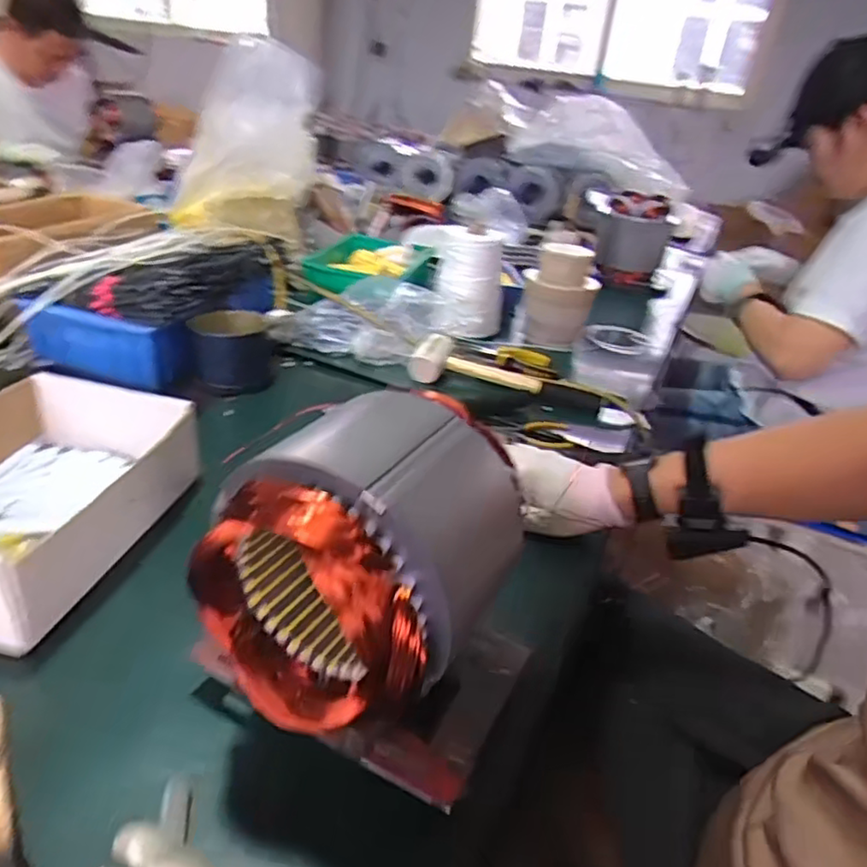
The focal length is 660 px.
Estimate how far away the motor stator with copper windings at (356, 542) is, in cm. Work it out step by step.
Endpoints: (221, 651), (513, 467)
Actual size ≈ 20.2 cm
Apparent size = √((513 - 221)² + (651 - 467)²) = 345 px
Distance from the camera = focal length · actual size / apparent size = 660 · 20.2 / 345 = 38.6 cm
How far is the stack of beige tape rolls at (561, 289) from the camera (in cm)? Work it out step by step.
Endpoints: (560, 242), (560, 349)
Actual size ≈ 17.0 cm
Apparent size = 349 - 242 = 107 px
Distance from the camera = focal length · actual size / apparent size = 660 · 17.0 / 107 = 104.9 cm
